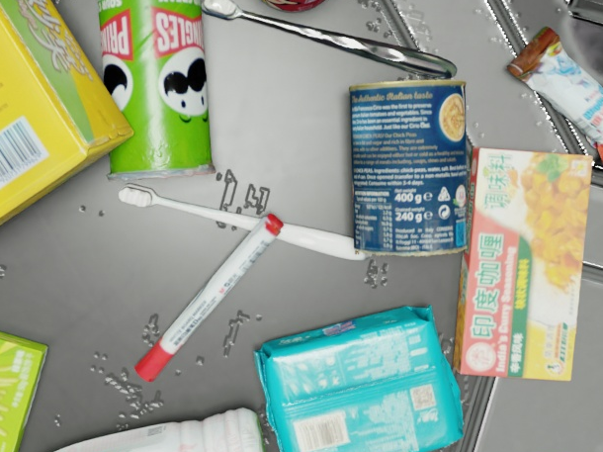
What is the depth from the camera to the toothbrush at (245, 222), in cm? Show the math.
Edge pixels: (119, 192), (365, 254)
Physical size across the view ~ 17.4 cm
Size in pixels = sqrt((365 - 119)**2 + (254 - 192)**2) = 254 px
Focal length ~ 910 px
Depth = focal length * physical size / size in pixels = 910 * 17.4 / 254 = 62.3 cm
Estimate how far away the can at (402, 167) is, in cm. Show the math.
Edge pixels: (406, 80), (406, 255)
Physical size across the view ~ 11.5 cm
Size in pixels = 255 - 80 = 175 px
Depth = focal length * physical size / size in pixels = 910 * 11.5 / 175 = 59.8 cm
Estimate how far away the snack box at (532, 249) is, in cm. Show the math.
Edge pixels: (536, 151), (514, 377)
Physical size across the view ~ 15.6 cm
Size in pixels = sqrt((536 - 514)**2 + (377 - 151)**2) = 227 px
Depth = focal length * physical size / size in pixels = 910 * 15.6 / 227 = 62.5 cm
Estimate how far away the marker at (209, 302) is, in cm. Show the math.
Edge pixels: (277, 217), (140, 377)
Physical size across the view ~ 14.4 cm
Size in pixels = sqrt((277 - 140)**2 + (377 - 217)**2) = 211 px
Depth = focal length * physical size / size in pixels = 910 * 14.4 / 211 = 62.1 cm
